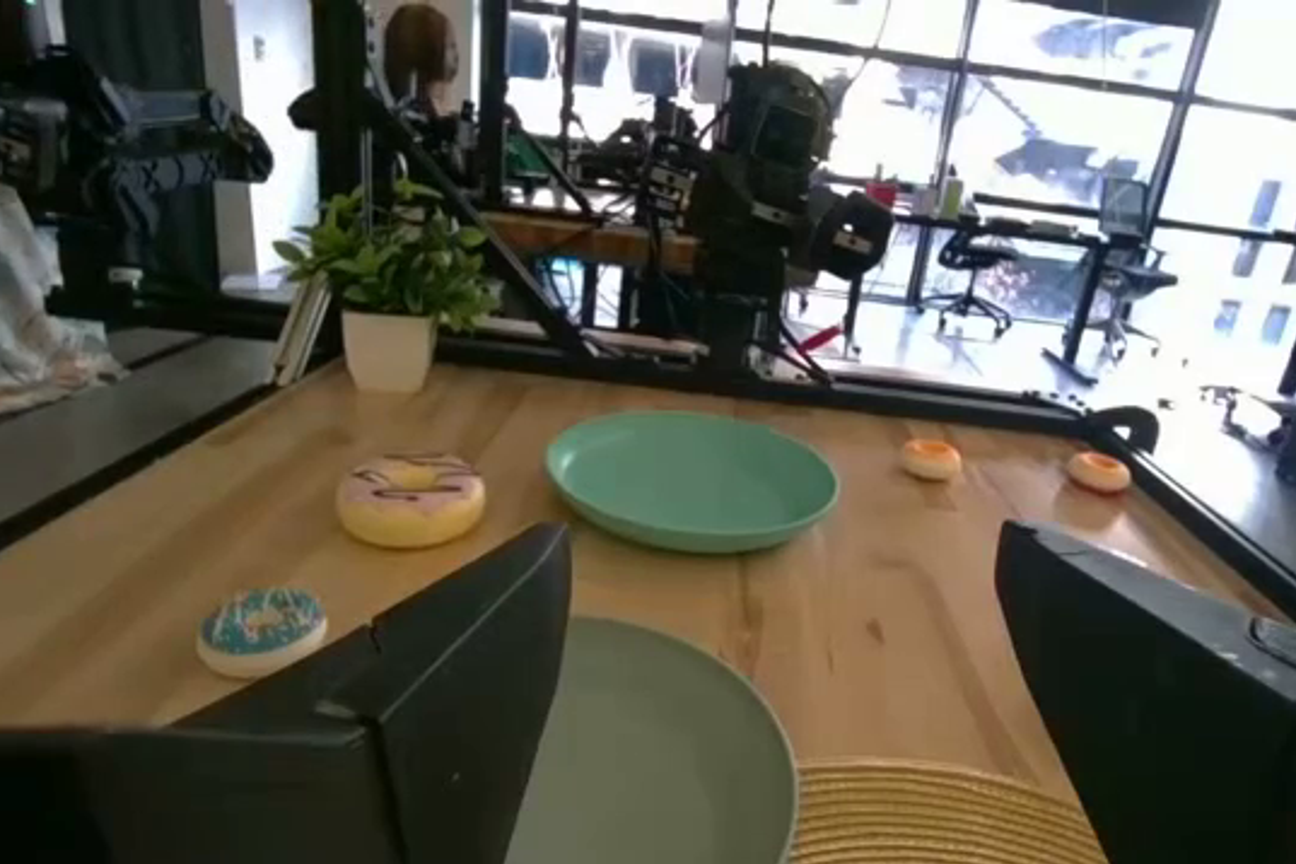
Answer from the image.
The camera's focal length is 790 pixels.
Q1. Work out whether the tiny orange donut at (1099,471) or the pink-iced donut at (411,495) is the more distant one.
A1. tiny orange donut

Q2. Please work out how wide the pink-iced donut at (411,495) is. (Unit: centimetres) Leave out the unit.
A2. 7.8

